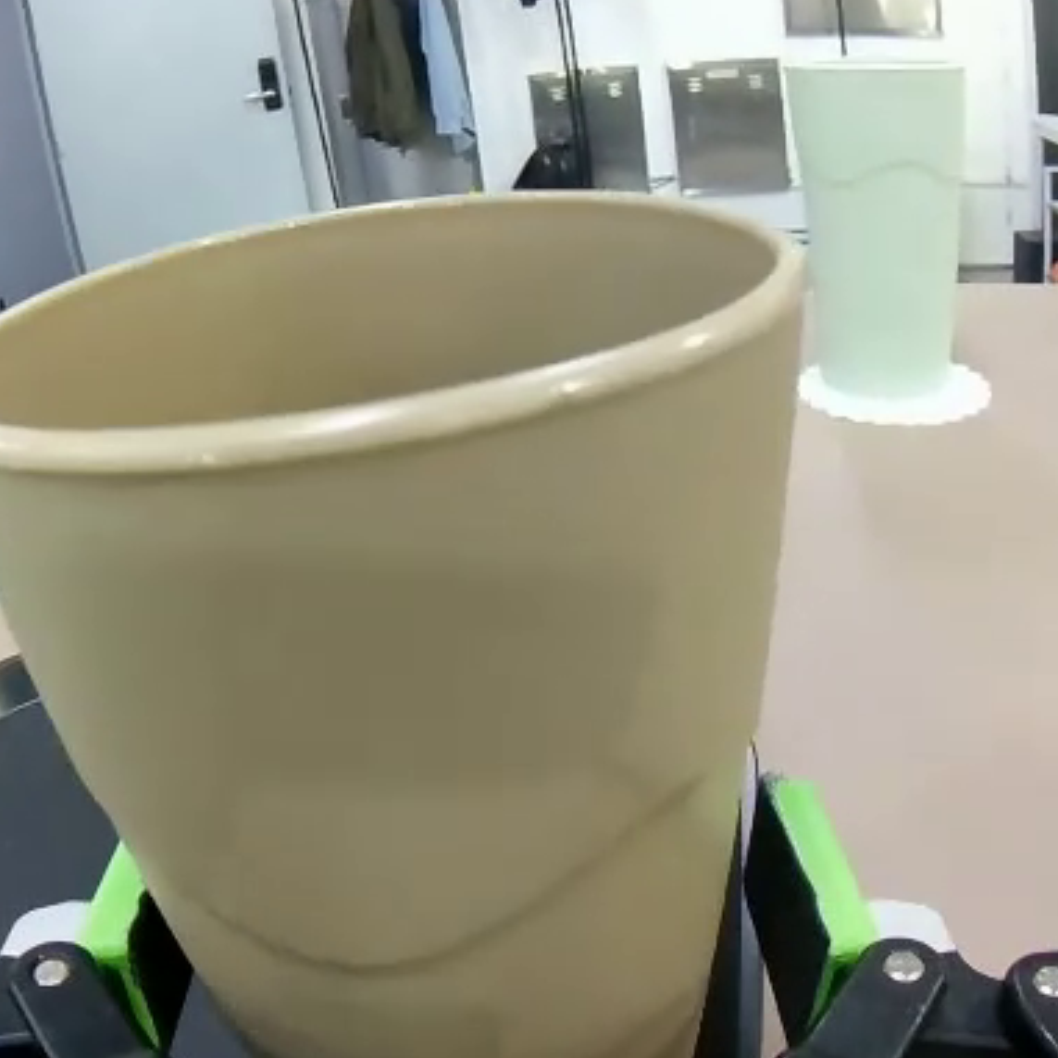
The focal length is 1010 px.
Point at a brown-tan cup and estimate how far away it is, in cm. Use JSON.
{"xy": [376, 512], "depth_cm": 6.0}
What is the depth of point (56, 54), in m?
3.621
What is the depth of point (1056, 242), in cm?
257.3
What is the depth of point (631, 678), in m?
0.072
